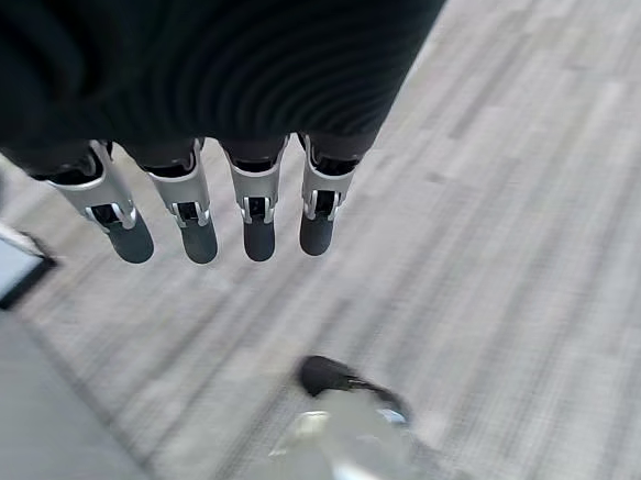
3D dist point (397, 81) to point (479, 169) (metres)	0.687
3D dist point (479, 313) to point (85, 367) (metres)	0.671
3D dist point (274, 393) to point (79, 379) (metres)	0.339
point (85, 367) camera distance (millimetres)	580
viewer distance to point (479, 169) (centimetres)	68.1
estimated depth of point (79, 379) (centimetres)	56.9
